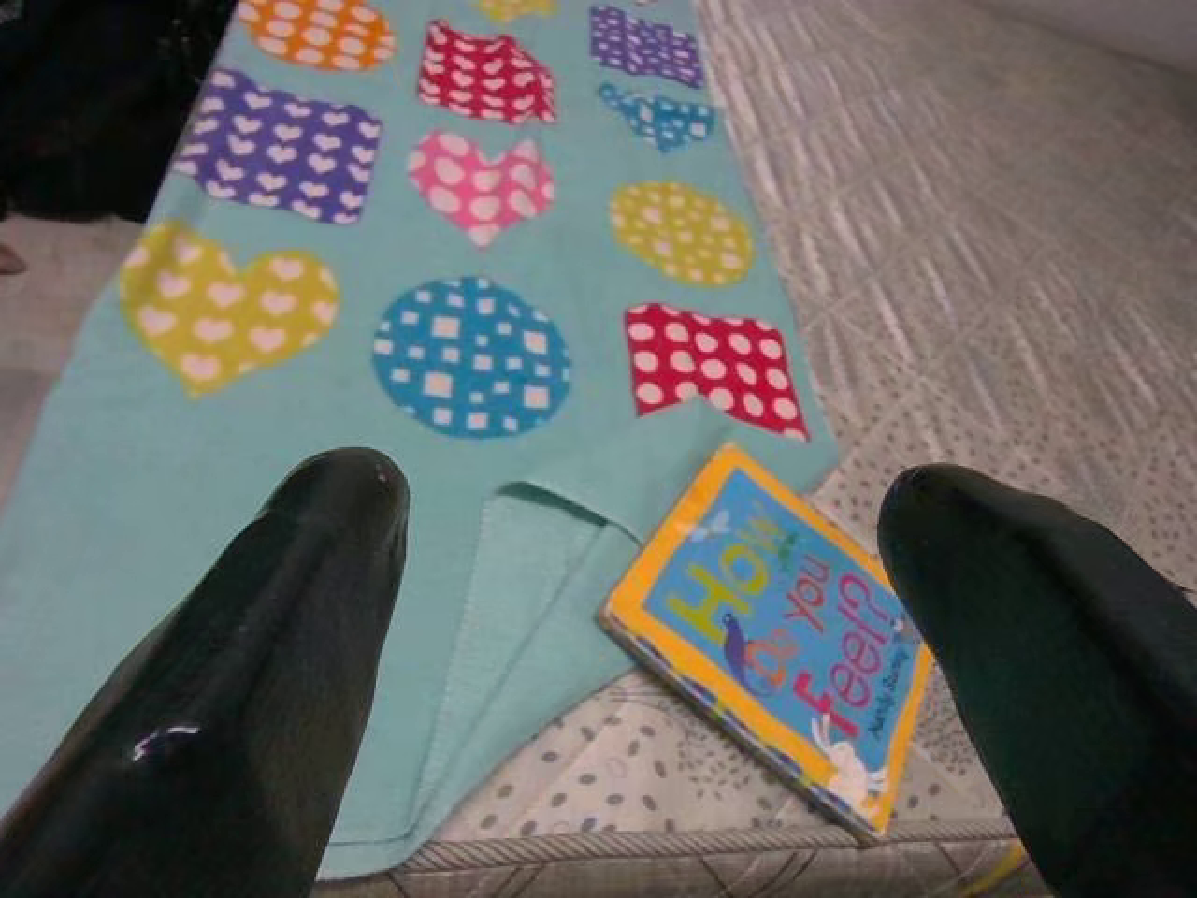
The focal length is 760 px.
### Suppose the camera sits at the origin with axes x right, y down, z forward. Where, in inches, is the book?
(3.2, 3.4, 16.9)

